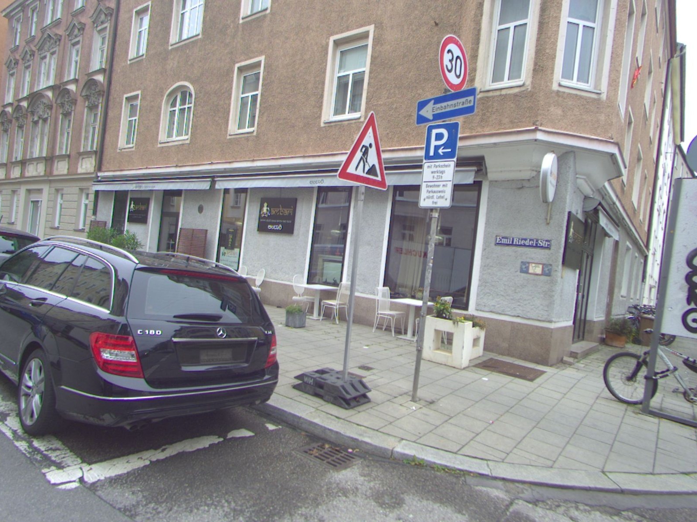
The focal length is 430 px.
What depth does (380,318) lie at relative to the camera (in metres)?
8.92

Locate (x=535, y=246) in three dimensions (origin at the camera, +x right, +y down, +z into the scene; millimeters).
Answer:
(3349, -242, 7624)

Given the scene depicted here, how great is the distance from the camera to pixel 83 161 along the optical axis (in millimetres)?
19531

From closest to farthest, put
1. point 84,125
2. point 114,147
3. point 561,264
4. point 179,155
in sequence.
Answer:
point 561,264
point 179,155
point 114,147
point 84,125

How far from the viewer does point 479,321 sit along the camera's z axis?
24.6 ft

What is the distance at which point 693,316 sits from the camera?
512 centimetres

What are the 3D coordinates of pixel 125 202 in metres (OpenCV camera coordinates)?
(-9.08, -2.29, 17.88)

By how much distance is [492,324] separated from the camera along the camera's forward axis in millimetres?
7982

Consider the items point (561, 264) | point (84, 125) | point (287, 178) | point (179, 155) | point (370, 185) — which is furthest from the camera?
point (84, 125)

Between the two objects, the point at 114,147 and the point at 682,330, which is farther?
the point at 114,147

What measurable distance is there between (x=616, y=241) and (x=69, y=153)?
2273cm

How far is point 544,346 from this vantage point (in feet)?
24.2

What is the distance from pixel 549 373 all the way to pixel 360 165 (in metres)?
4.79

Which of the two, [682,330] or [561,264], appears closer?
[682,330]

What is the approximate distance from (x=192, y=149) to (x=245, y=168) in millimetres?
3028

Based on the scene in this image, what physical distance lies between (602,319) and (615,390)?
22.7 ft

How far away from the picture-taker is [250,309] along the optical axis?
12.4 ft

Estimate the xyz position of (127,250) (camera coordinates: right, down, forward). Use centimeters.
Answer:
(-671, -30, 1331)

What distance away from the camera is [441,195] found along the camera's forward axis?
192 inches

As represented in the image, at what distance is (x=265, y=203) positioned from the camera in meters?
12.0

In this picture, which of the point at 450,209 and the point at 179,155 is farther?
the point at 179,155

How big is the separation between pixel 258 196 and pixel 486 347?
7.47 meters

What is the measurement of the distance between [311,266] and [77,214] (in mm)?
14339
